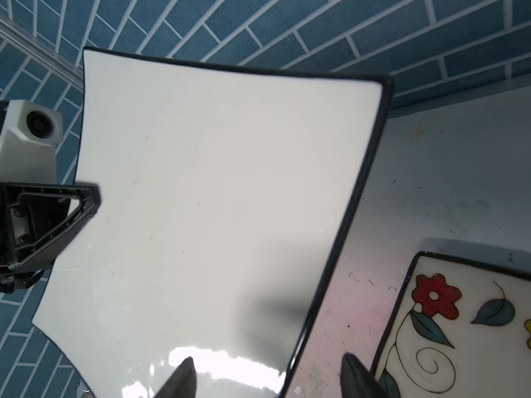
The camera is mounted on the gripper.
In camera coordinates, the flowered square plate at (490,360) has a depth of 206 millimeters.
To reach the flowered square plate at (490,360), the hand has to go right.
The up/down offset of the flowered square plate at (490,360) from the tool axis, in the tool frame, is 99 millimeters down.
